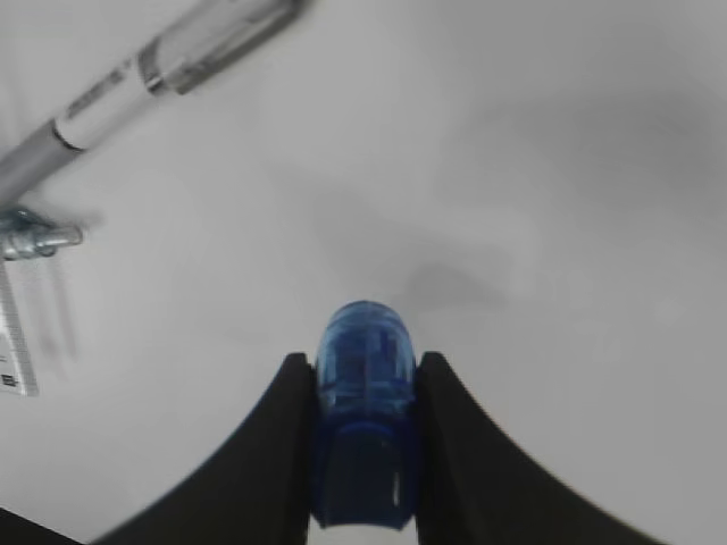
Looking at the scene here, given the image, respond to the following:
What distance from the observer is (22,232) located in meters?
0.178

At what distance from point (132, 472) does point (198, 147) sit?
149 millimetres

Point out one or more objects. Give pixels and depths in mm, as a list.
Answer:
- translucent blue pencil sharpener (364, 387): 94 mm

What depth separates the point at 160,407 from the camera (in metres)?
0.212

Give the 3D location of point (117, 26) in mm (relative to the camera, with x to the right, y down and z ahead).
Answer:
(-66, -60, 150)

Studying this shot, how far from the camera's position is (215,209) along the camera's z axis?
6.72 inches

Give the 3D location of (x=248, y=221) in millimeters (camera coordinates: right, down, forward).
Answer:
(-36, -9, 171)

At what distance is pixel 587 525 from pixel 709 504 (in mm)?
163

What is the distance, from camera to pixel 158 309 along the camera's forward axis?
19.2 centimetres

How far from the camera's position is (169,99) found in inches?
6.19

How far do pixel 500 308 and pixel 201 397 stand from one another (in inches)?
4.50

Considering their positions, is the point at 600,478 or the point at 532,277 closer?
the point at 532,277

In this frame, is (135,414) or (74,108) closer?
(74,108)

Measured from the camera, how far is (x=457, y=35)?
0.451ft

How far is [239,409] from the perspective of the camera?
206 mm

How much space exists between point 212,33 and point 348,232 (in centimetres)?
6.4

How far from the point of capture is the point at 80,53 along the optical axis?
0.155 meters

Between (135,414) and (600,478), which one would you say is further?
(135,414)
